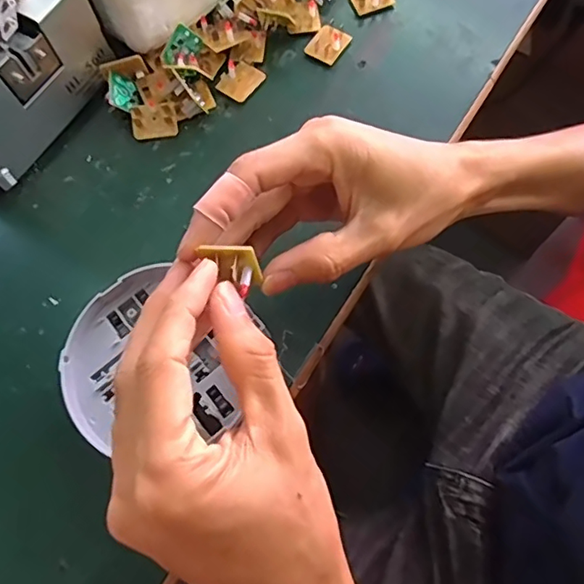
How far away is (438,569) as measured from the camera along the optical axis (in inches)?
17.66

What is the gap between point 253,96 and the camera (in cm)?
37.4

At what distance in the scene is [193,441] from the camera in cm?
18.8

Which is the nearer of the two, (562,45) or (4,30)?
(4,30)

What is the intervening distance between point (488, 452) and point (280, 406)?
0.322 meters

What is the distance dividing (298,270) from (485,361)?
1.078 feet

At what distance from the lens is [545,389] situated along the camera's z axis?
481 mm

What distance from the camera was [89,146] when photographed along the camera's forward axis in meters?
0.368

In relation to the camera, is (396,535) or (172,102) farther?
(396,535)

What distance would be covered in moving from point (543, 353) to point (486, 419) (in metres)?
0.082

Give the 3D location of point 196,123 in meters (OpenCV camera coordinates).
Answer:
(-0.066, -0.117, 0.369)

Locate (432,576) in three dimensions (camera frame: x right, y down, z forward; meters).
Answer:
(0.113, 0.227, 0.448)

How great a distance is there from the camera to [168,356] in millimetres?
193

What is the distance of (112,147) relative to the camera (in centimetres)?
36.7

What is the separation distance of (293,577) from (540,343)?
380mm

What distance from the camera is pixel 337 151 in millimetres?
230

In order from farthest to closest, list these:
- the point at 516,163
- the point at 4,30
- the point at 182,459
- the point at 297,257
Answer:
1. the point at 4,30
2. the point at 516,163
3. the point at 297,257
4. the point at 182,459

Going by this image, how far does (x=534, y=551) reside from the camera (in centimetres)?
39.4

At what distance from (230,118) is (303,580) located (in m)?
0.285

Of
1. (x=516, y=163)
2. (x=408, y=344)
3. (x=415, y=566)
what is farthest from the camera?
(x=408, y=344)

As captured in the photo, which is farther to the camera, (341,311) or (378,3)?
(378,3)

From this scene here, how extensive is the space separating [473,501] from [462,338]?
0.462ft

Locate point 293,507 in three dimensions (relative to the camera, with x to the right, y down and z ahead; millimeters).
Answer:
(1, 77, 201)
